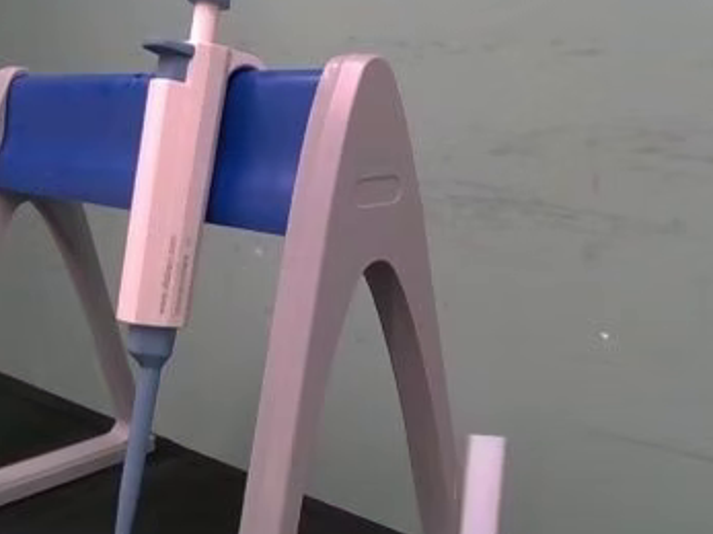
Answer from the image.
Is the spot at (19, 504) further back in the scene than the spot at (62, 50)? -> No.
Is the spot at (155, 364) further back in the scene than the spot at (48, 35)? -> No.
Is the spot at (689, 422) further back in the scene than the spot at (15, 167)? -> Yes.
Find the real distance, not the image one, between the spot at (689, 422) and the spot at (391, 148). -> 44.4 cm.
